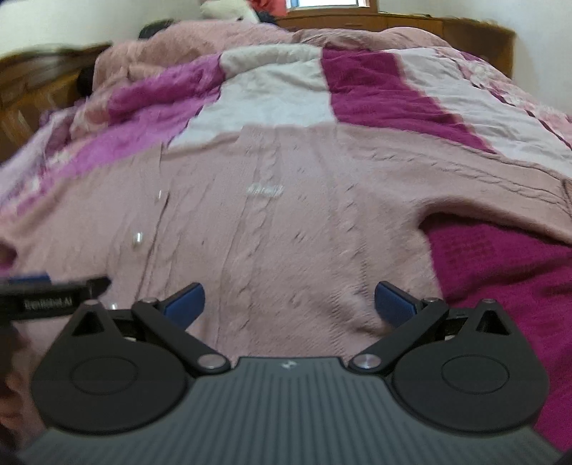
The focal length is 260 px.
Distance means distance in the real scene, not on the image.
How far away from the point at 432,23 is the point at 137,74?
7.310 ft

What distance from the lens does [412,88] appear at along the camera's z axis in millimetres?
458

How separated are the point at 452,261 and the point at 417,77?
20.35 inches

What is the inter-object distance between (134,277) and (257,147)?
0.21m

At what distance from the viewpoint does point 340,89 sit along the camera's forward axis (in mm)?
527

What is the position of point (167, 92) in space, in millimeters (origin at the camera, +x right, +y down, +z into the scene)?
(-352, -363, 642)

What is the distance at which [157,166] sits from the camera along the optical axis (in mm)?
346

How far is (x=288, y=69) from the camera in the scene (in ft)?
1.92

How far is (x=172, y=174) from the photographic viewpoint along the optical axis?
0.31 meters

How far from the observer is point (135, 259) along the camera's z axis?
19.2 cm

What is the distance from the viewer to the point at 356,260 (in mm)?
166

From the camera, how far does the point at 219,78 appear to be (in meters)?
0.67

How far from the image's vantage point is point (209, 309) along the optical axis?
0.16 m

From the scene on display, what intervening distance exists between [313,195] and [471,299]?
0.491ft

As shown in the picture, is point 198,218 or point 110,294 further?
point 198,218

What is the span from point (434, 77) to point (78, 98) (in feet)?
6.02

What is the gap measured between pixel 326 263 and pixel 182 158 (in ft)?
0.91

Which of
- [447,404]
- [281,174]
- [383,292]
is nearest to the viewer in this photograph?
[447,404]

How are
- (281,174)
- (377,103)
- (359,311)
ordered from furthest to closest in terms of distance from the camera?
1. (377,103)
2. (281,174)
3. (359,311)

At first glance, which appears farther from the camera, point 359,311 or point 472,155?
point 472,155

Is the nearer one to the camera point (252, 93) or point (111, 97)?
point (252, 93)

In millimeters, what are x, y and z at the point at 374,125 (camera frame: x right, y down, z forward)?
(116, -128, 335)

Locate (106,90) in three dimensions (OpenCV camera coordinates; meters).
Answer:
(-0.747, -0.524, 0.798)
